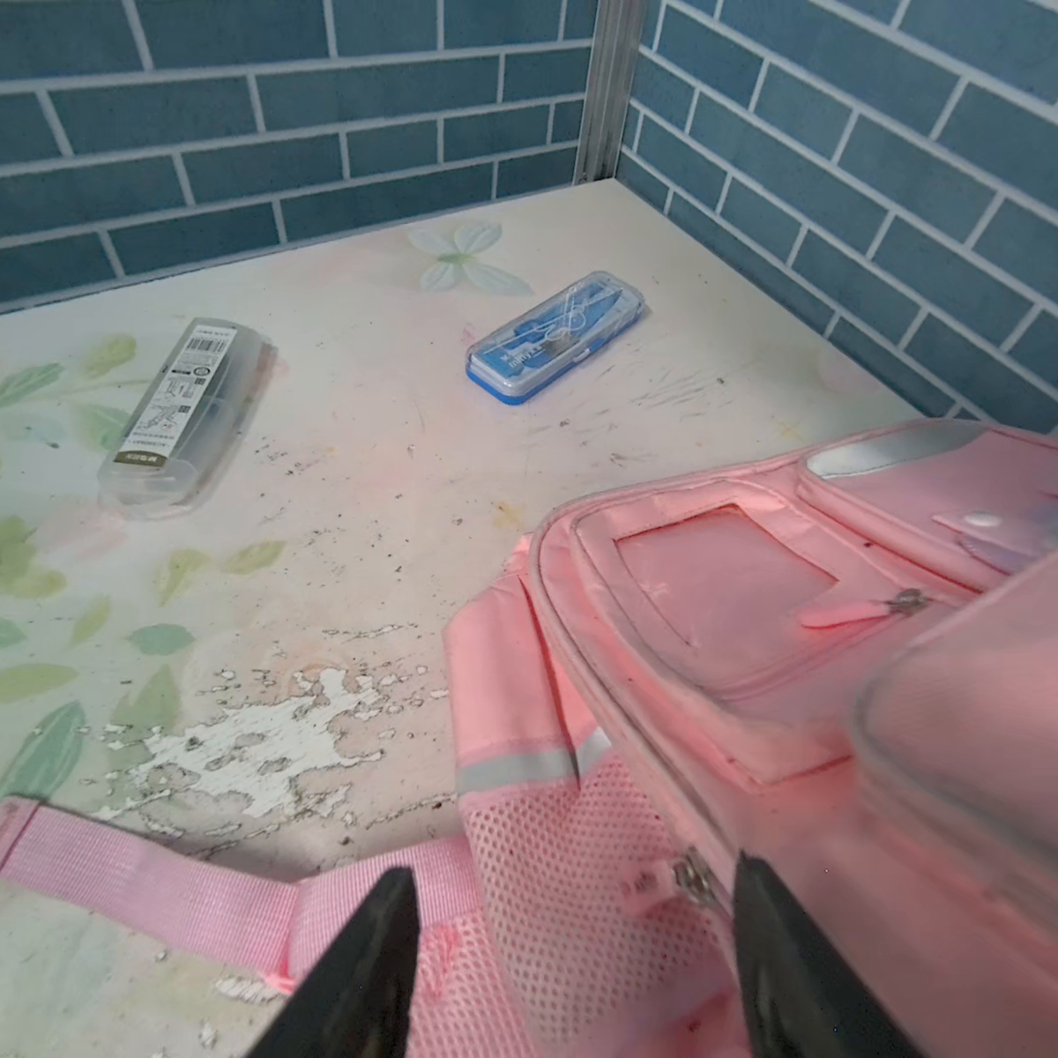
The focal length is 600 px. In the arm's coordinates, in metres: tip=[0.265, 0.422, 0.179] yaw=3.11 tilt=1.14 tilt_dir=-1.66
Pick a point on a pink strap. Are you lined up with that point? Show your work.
Pink strap: at (145, 870)
Going straight down, the gripper lands at: (501, 988)
Error right in the image ≈ -0.137 m
Error up in the image ≈ 0.034 m
Image right, in the arm's axes = (cos(yaw), sin(yaw)) = (cos(3.11), sin(3.11)) = (-1.000, 0.032)
Image up, in the arm's axes = (-sin(yaw), cos(yaw)) = (-0.032, -1.000)
Move = error right × image right + error up × image up = -0.137 × (-1.000, 0.032) + 0.034 × (-0.032, -1.000) = (0.136, -0.038) m
New position = tip + move = (0.265, 0.422) + (0.136, -0.038) = (0.401, 0.384) m
Distance to move = √(0.136² + (-0.038)²) = 0.141 m
Lined up (within 0.02 m)? 0.141 ≥ 0.02, so no
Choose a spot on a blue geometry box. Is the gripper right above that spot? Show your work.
Blue geometry box: at (555, 332)
Going straight down, the gripper lands at: (501, 988)
Error right in the image ≈ 0.015 m
Error up in the image ≈ 0.363 m
Image right, in the arm's axes = (cos(yaw), sin(yaw)) = (cos(3.11), sin(3.11)) = (-1.000, 0.032)
Image up, in the arm's axes = (-sin(yaw), cos(yaw)) = (-0.032, -1.000)
Move = error right × image right + error up × image up = 0.015 × (-1.000, 0.032) + 0.363 × (-0.032, -1.000) = (-0.027, -0.363) m
New position = tip + move = (0.265, 0.422) + (-0.027, -0.363) = (0.238, 0.059) m
Distance to move = √((-0.027)² + (-0.363)²) = 0.364 m
Lined up (within 0.02 m)? 0.364 ≥ 0.02, so no
